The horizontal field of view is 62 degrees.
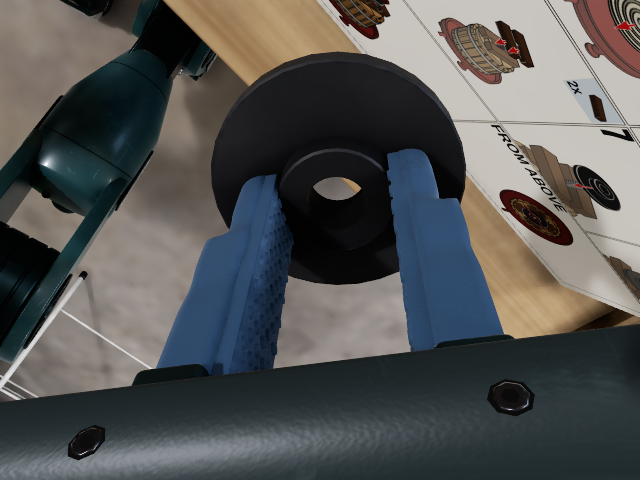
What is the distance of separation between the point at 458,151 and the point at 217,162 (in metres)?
0.066

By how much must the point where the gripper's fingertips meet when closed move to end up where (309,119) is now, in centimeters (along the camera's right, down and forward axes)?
(-0.8, -1.8, -1.2)

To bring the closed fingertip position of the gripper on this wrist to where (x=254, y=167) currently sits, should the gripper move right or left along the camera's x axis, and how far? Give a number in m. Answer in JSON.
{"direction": "left", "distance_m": 0.024}

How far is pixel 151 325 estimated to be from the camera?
5.452ft

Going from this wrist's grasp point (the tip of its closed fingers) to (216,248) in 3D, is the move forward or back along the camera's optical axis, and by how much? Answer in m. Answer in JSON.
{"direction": "back", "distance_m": 0.031}

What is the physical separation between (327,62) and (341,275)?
0.219 feet

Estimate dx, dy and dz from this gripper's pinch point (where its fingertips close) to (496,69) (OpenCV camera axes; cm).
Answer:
(8.3, -7.2, 11.4)

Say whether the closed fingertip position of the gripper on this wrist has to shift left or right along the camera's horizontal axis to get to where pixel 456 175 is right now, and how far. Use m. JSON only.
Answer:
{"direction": "right", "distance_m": 0.032}

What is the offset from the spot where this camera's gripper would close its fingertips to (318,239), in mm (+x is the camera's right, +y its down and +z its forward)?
(-6, 13, -2)

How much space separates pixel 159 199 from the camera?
1.397 m

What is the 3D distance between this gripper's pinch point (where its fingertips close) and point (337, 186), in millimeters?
1203

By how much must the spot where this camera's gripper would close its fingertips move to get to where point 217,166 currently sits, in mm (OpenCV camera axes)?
(-34, -7, -3)

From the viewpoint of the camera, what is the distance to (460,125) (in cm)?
35.2

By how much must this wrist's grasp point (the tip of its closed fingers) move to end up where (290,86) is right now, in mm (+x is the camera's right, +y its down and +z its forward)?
(-13, -26, -17)

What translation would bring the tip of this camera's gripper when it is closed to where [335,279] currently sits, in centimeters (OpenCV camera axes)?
(0.0, 2.6, 1.8)

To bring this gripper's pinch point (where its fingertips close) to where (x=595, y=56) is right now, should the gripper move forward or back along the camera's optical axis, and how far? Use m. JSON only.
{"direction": "forward", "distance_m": 0.056}

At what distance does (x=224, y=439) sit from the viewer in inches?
2.41

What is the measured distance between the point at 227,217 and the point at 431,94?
6.8 cm

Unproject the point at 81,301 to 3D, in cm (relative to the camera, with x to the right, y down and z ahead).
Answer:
(-72.4, 18.7, 161.9)

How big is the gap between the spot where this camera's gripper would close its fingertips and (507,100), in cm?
17.2
